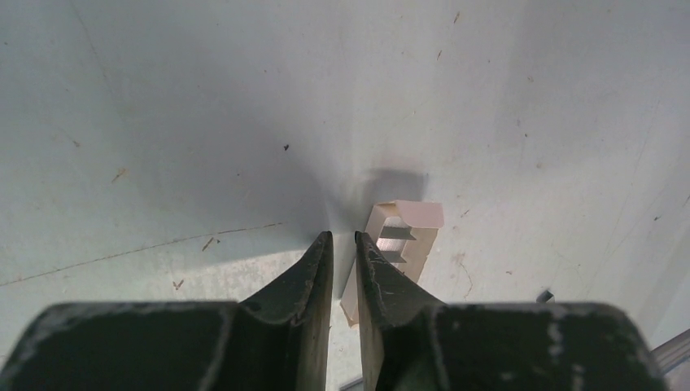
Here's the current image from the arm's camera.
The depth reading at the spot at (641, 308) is 40.1 cm.
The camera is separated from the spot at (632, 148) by 24.0 cm.
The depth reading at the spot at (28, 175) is 9.6 cm.
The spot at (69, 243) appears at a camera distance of 10.8 cm.
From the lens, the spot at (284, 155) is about 12.8 cm away.
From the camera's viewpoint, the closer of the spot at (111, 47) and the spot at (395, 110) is the spot at (111, 47).
